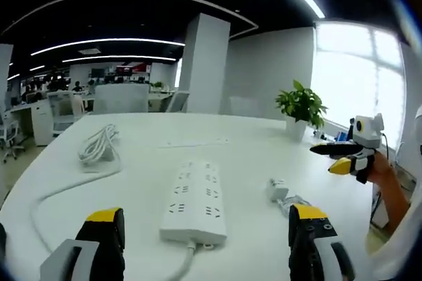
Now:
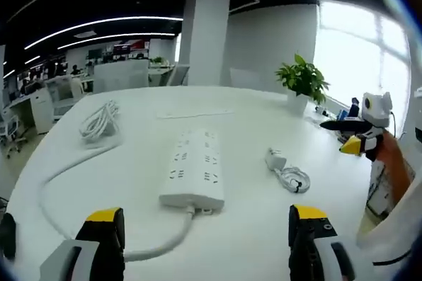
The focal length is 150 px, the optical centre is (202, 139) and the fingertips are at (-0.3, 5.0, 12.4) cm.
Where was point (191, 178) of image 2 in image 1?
[192, 212]
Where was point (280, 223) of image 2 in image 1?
[281, 255]
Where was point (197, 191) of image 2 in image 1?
[199, 226]
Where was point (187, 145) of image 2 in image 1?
[188, 177]
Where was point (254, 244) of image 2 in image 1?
[256, 277]
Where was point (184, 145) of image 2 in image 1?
[185, 177]
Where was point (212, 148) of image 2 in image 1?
[214, 181]
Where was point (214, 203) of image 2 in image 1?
[216, 238]
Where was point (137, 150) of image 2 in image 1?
[135, 179]
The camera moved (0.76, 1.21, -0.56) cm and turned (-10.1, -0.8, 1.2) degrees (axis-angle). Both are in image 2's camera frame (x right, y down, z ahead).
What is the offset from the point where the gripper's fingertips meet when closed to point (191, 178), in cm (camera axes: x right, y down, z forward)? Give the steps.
Same point in image 1: (192, 212)
Lens distortion: small
Corrected for the turn = (192, 212) rotated by (10.1, 0.8, -1.2) degrees = (196, 182)
Shift in x = 196 - 191 = 5 px, too small to triangulate
Depth ≈ 21.0 cm
Right of the camera ≈ -1.7 cm
Down from the camera ≈ 5.6 cm
From the fingertips = (right, down, depth) - fingertips = (-1.7, 5.6, 21.0) - (-0.3, 5.0, 12.4) = (-1.4, 0.6, 8.6) cm
If I closed now, would that point be between the fingertips? no
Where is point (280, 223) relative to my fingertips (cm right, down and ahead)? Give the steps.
Same point in image 1: (281, 255)
Lens distortion: too large to triangulate
Depth ≈ 18.1 cm
Right of the camera ≈ 11.8 cm
Down from the camera ≈ 12.9 cm
From the fingertips = (right, down, depth) - fingertips = (11.8, 12.9, 18.1) - (-0.3, 5.0, 12.4) = (12.1, 7.9, 5.7) cm
If I closed now, would that point be between the fingertips? no
